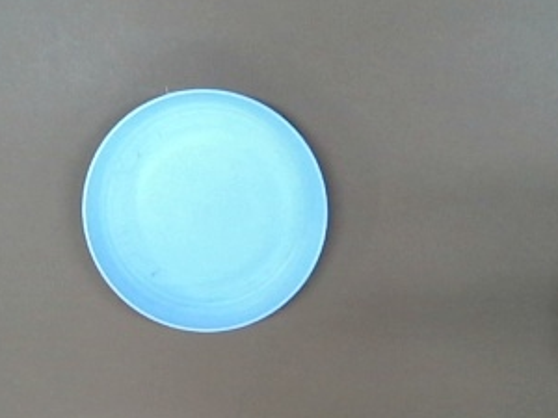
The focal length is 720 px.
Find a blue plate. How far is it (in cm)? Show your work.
Location: (205, 195)
Opposite edges: (82, 210), (326, 210)
Apparent size = 326 − 82 = 244 px
Real size ≈ 19.8 cm
Distance from the camera = focal length × real size ÷ apparent size = 720 × 19.8 ÷ 244 = 58.4 cm
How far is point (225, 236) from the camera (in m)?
0.60
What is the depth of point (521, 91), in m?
0.58
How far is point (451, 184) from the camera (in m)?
0.59
